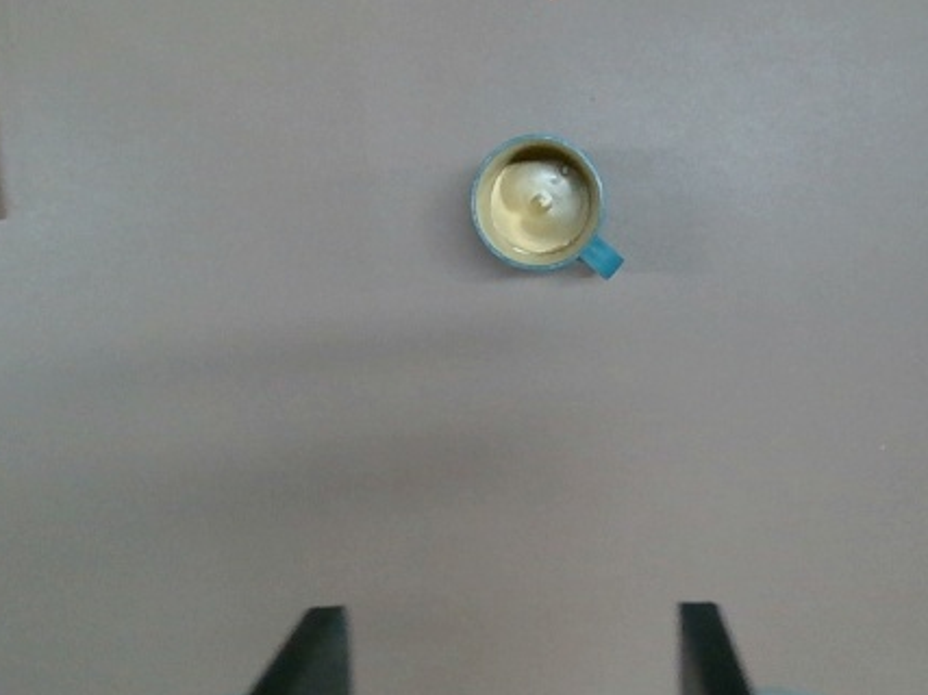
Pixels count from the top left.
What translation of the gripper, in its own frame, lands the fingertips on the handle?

0.04 metres right, then 0.06 metres up, then 0.43 metres forward.

